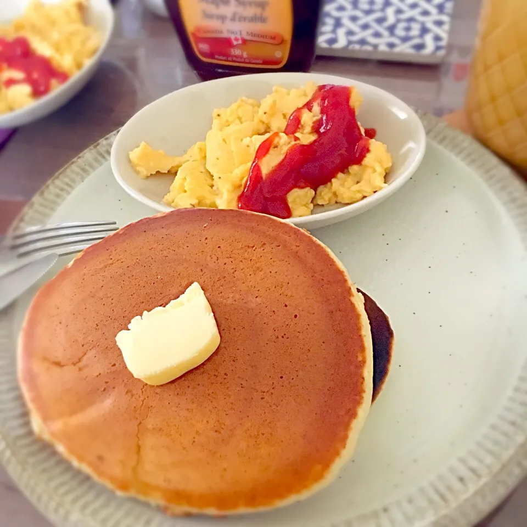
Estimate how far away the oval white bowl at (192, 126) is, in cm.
31.0
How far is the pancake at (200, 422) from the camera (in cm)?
22.0
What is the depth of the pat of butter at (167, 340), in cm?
21.5
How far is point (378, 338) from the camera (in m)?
0.245
